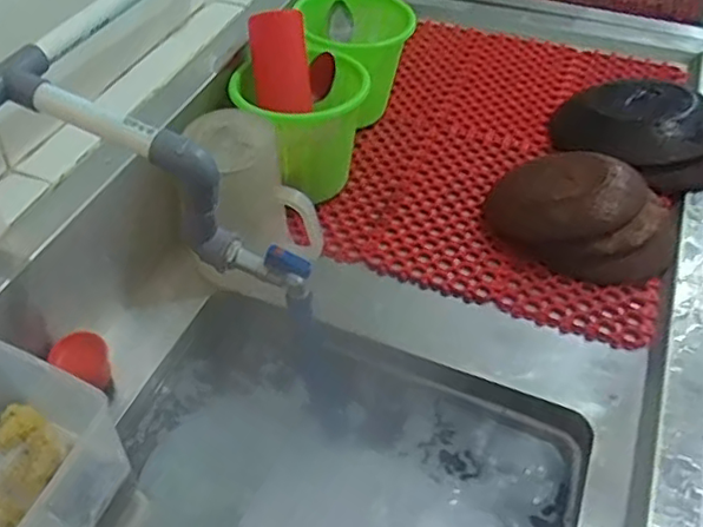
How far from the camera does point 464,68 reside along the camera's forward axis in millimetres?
1071

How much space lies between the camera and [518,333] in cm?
73.9

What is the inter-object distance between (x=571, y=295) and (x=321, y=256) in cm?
26.1

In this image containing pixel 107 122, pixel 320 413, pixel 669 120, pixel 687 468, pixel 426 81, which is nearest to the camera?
pixel 107 122

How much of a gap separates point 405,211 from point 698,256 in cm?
30.5

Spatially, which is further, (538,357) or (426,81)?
(426,81)

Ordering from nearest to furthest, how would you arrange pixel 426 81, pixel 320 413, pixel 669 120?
pixel 320 413
pixel 669 120
pixel 426 81

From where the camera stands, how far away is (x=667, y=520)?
1.998 ft

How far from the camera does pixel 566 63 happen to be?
1.087 metres

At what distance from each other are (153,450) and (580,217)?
0.494 metres

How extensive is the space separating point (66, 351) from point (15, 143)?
8.50 inches

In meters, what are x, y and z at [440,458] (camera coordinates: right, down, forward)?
(0.079, 0.181, 0.675)

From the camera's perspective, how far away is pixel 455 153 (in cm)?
92.2

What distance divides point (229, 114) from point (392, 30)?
31.5 cm

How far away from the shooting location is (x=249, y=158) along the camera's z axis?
25.55 inches

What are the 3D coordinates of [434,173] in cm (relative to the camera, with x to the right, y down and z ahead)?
(9.9, -11.2, 89.5)

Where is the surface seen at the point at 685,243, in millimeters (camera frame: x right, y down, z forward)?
(347, -22, 808)

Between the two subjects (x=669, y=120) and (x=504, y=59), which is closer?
(x=669, y=120)

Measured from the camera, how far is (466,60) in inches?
42.60

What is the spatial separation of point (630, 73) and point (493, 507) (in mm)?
697

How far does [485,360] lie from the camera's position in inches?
27.73

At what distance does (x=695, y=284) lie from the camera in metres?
0.774

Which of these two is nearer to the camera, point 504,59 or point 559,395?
point 559,395
